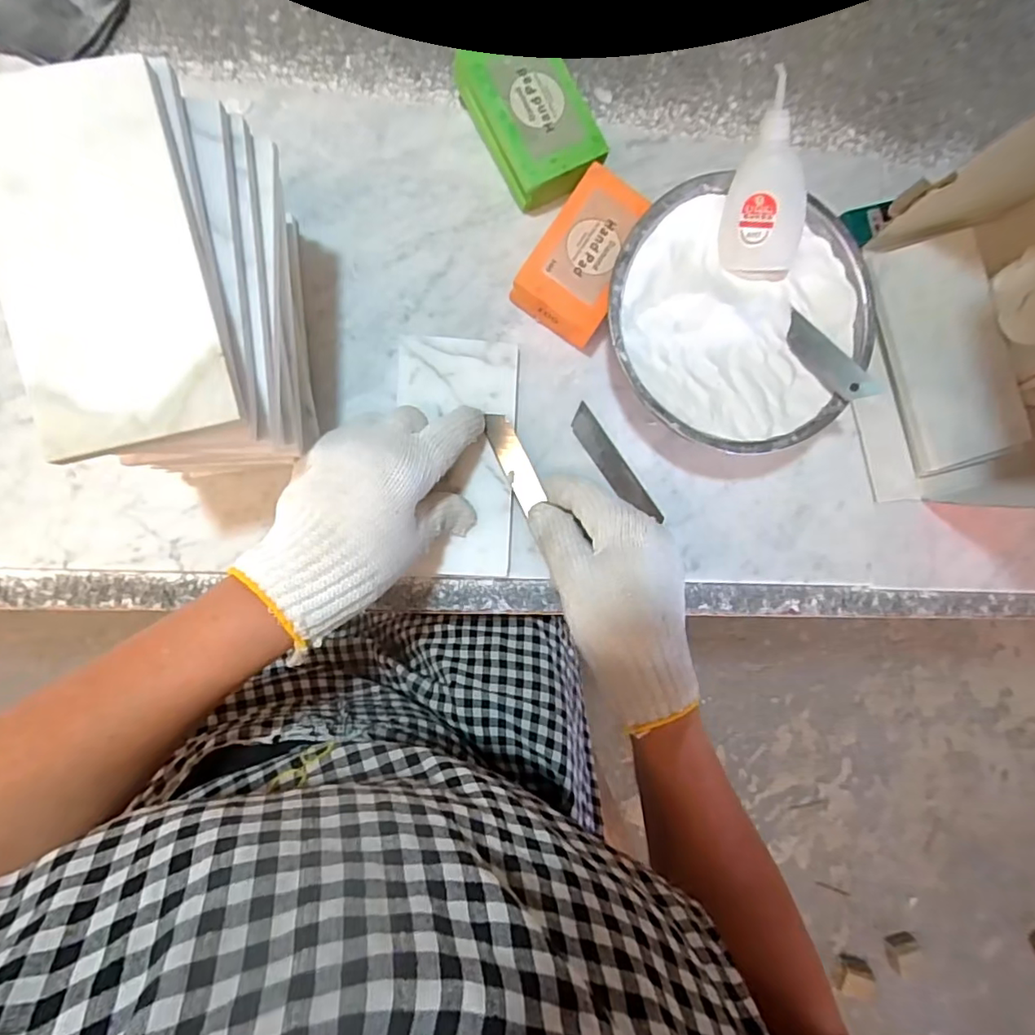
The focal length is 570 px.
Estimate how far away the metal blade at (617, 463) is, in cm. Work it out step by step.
Opposite edges: (578, 406), (660, 523)
Actual size: about 9.6 cm
Size in pixels = sqrt((660 - 578)^2 + (523 - 406)^2) = 143 px
Depth = focal length * actual size / size in pixels = 570 * 9.6 / 143 = 38.3 cm
